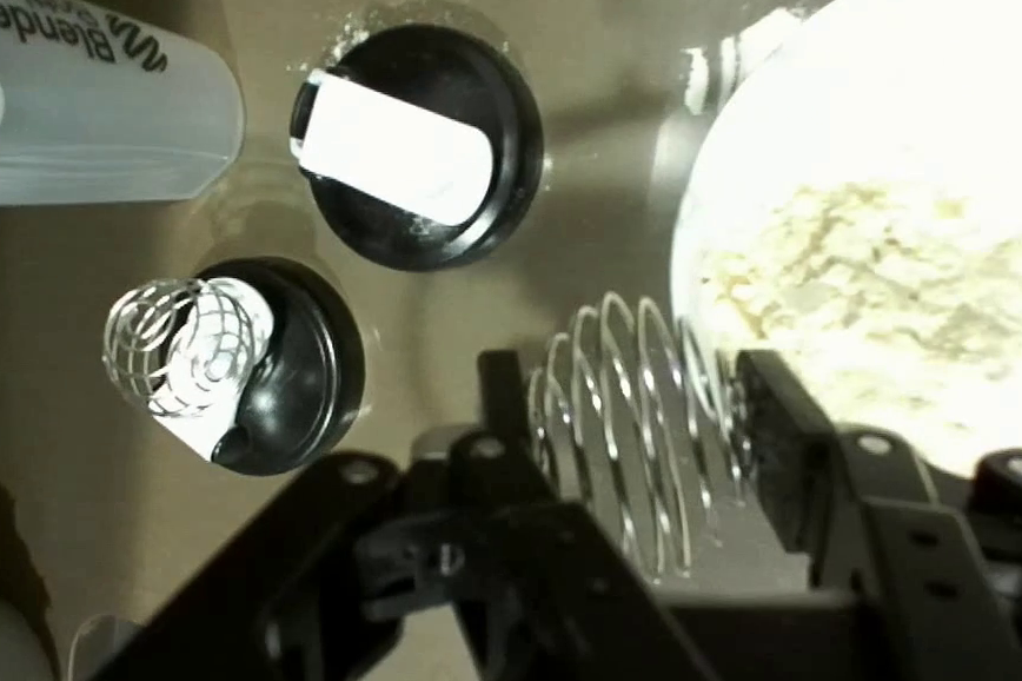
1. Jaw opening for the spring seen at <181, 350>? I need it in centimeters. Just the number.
5.8
